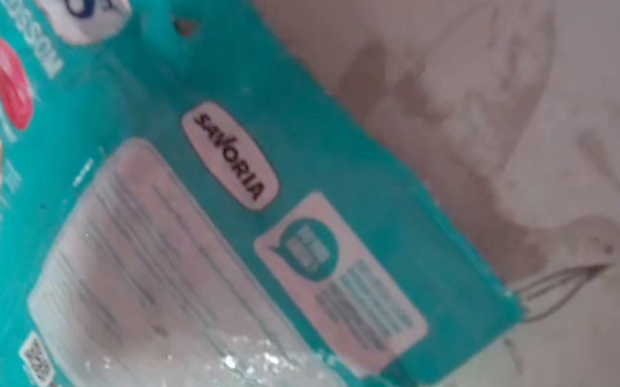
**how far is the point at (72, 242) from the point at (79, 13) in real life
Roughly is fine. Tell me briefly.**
Straight line: 42 mm.

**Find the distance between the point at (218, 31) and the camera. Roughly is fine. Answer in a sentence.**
It's about 93 mm away.

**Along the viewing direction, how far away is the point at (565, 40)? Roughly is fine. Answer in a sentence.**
I'd say 84 mm.

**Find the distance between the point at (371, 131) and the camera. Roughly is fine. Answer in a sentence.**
That's 101 mm.

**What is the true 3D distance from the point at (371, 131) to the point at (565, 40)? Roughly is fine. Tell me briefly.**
31 mm or so.

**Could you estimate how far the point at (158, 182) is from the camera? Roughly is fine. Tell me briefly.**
Looks like 94 mm.

